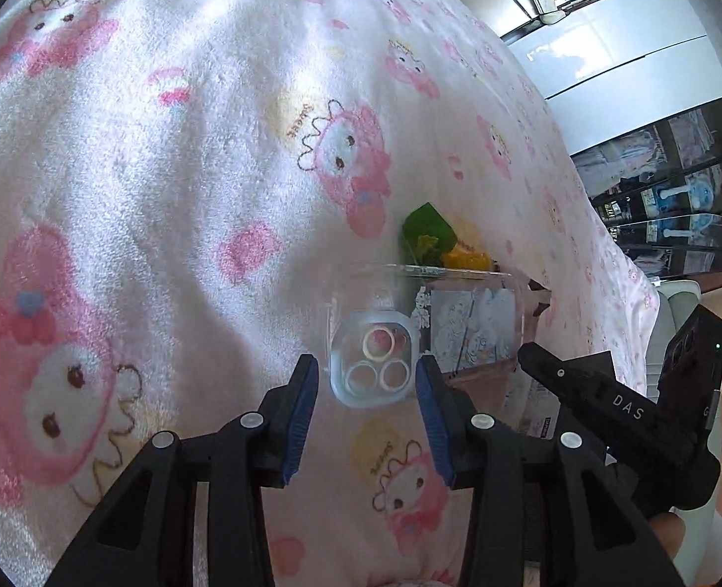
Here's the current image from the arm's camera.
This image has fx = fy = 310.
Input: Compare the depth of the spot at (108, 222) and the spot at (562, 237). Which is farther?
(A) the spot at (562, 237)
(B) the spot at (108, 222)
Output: A
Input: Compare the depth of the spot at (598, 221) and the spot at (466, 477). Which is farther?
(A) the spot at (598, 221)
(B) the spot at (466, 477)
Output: A
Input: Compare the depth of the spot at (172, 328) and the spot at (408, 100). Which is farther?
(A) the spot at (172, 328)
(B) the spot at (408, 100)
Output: B
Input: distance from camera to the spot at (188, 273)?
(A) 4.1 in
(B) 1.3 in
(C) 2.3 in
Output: A
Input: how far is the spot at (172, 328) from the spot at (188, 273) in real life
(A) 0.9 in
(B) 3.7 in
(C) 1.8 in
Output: A
